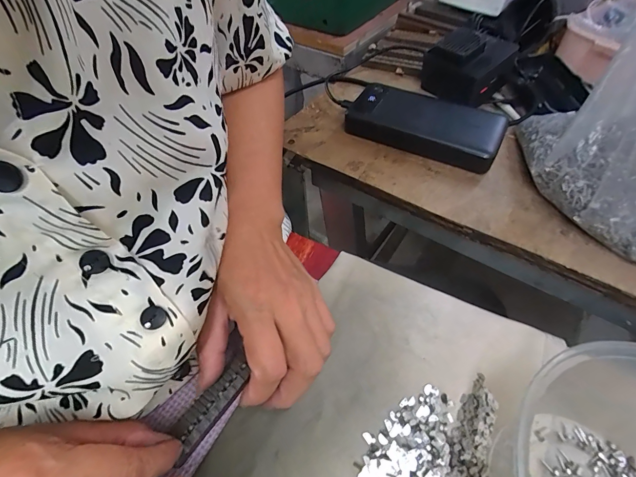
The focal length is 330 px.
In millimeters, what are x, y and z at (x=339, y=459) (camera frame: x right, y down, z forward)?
(14, 138, 208)

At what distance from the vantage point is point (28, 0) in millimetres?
118

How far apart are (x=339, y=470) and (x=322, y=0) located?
66.7cm

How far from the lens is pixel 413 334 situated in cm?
25.3

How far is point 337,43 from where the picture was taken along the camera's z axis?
583 millimetres

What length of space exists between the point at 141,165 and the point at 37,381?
10.8 cm

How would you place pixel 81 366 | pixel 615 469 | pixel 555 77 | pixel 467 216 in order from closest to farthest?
1. pixel 81 366
2. pixel 615 469
3. pixel 467 216
4. pixel 555 77

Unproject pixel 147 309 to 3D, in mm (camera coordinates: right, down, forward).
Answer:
(-88, 37, 174)

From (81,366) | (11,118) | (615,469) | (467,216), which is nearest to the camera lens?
(11,118)

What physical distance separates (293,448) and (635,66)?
409mm

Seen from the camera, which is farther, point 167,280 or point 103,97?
point 167,280

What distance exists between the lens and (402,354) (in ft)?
0.802

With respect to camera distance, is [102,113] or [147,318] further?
[147,318]

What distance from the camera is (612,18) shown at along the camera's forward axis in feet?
1.392

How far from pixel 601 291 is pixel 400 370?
0.169 m

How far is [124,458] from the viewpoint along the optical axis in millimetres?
163

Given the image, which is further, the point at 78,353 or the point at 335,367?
the point at 335,367

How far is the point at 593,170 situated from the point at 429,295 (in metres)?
0.166

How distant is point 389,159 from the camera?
341 millimetres

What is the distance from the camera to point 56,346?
0.158 meters

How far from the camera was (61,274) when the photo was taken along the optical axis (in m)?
0.156

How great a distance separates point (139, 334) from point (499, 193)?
307 millimetres

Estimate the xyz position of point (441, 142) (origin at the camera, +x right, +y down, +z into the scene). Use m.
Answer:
(0.121, -0.094, 0.322)
